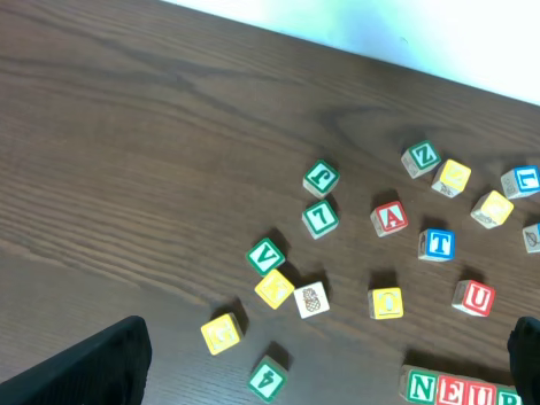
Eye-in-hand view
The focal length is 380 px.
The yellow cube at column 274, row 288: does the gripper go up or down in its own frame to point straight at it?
Down
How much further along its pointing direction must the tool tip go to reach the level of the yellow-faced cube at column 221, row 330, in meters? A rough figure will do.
0.21 meters
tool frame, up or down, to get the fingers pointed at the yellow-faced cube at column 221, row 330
Down
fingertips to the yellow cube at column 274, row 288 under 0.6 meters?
Yep
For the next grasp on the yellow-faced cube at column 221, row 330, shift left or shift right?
Left
